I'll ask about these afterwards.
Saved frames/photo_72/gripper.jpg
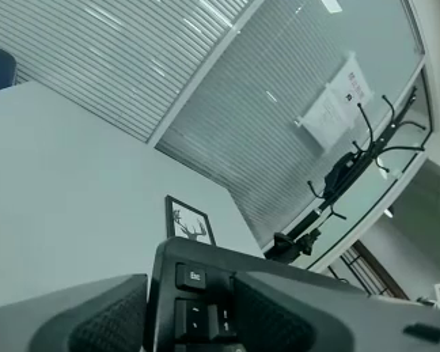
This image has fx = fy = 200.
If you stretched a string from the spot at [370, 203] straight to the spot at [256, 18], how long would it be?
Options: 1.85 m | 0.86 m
1.85 m
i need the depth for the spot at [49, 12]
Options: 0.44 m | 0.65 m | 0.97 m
0.44 m
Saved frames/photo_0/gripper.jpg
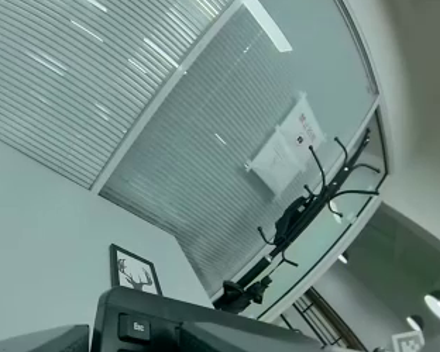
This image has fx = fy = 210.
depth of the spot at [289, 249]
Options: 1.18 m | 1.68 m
1.68 m
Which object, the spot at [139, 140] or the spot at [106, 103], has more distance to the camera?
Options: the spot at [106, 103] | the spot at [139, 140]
the spot at [139, 140]
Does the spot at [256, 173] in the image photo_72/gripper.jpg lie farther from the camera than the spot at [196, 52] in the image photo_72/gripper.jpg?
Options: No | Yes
Yes
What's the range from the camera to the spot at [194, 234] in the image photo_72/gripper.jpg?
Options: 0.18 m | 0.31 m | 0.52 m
0.52 m
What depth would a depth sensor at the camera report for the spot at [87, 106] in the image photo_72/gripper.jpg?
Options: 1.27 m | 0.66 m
0.66 m
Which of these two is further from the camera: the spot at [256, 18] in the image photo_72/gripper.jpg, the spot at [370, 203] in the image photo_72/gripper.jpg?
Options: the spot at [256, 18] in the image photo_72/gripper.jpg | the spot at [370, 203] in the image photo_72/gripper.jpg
the spot at [370, 203] in the image photo_72/gripper.jpg
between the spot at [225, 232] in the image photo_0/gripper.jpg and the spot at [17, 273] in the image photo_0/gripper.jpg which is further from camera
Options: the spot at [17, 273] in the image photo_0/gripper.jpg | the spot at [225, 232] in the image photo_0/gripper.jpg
the spot at [225, 232] in the image photo_0/gripper.jpg
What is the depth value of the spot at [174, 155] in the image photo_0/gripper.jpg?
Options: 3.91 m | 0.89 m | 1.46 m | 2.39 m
0.89 m
